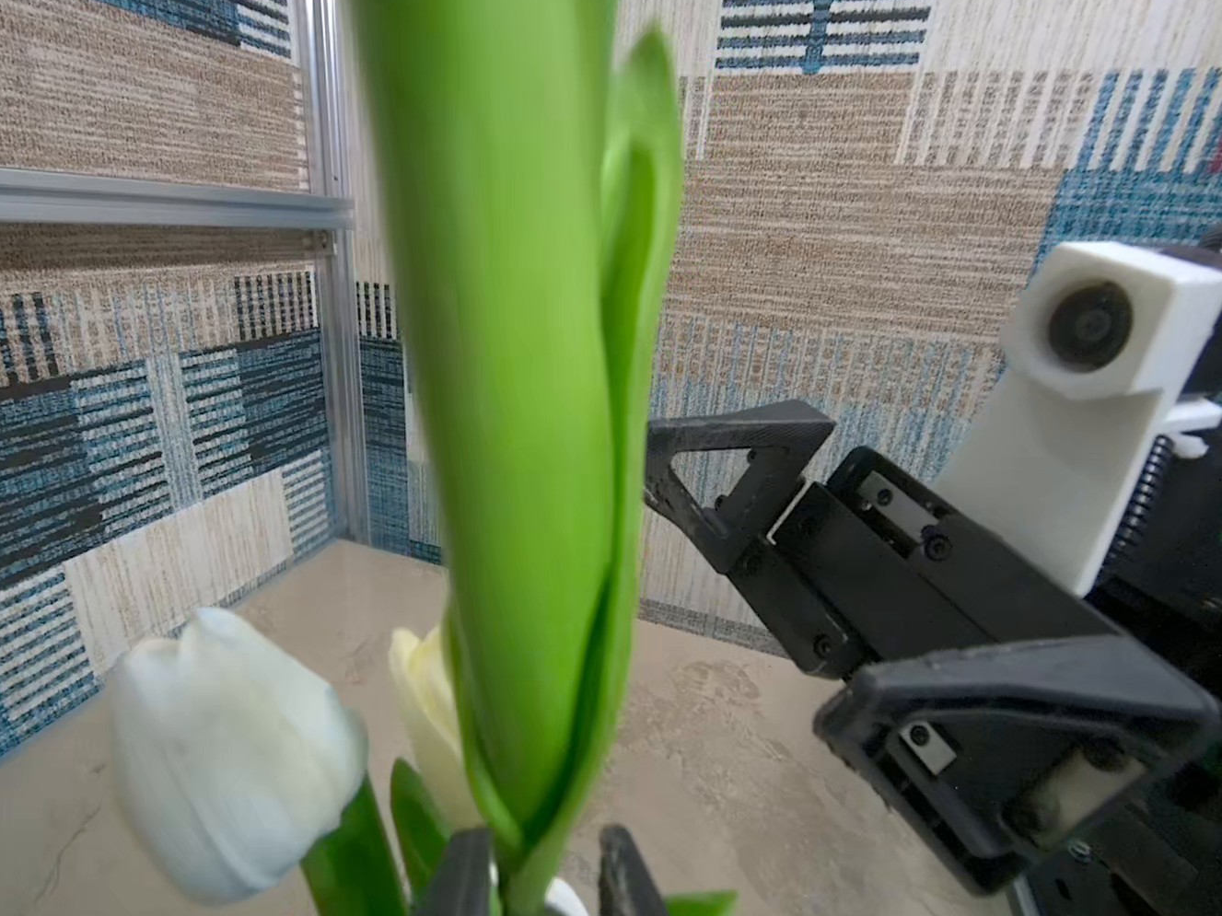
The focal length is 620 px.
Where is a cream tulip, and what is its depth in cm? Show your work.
Pixel: (238, 742)
Edges: (133, 649), (310, 849)
Span in the image = √((310 − 133)² + (849 − 649)²) = 267 px
Real span ≈ 4.1 cm
Depth = focal length × real span ÷ span in the image = 620 × 4.1 ÷ 267 = 9.5 cm
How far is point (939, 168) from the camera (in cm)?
50.8
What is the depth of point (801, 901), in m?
0.408
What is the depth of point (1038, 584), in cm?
16.2
